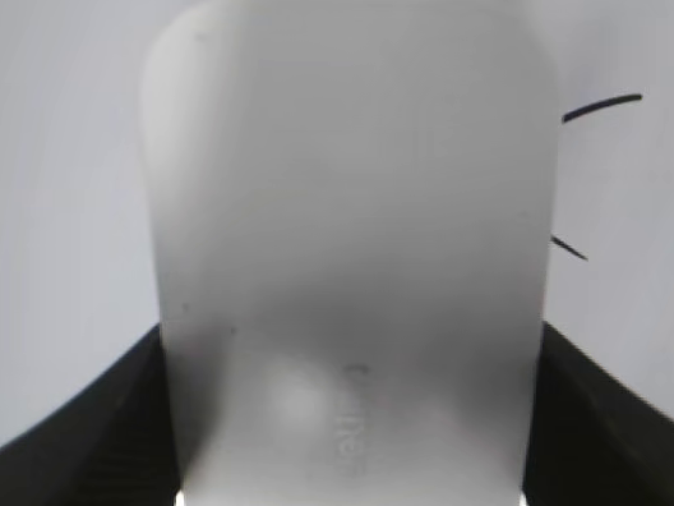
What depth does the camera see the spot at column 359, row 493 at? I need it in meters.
0.11 m
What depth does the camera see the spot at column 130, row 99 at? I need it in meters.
0.23 m
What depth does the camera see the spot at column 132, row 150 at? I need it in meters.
0.24 m
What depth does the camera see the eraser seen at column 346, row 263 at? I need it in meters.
0.10 m
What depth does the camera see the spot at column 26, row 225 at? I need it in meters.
0.24 m
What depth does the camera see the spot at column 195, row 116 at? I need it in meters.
0.09 m
